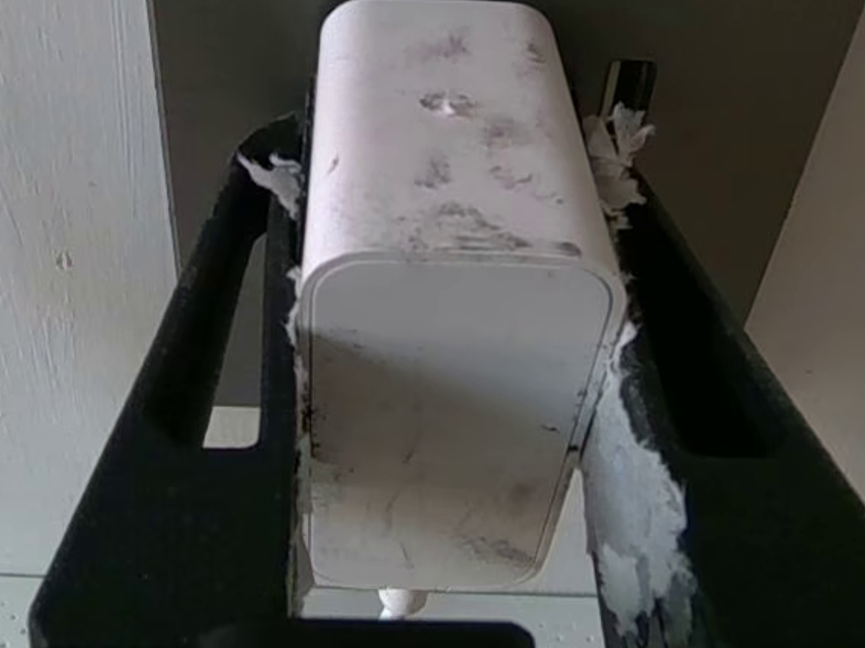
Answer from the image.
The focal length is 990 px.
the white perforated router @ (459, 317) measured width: 3 centimeters
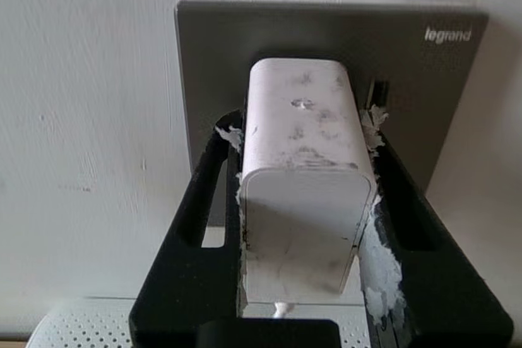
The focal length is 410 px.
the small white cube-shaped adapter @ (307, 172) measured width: 3 centimeters
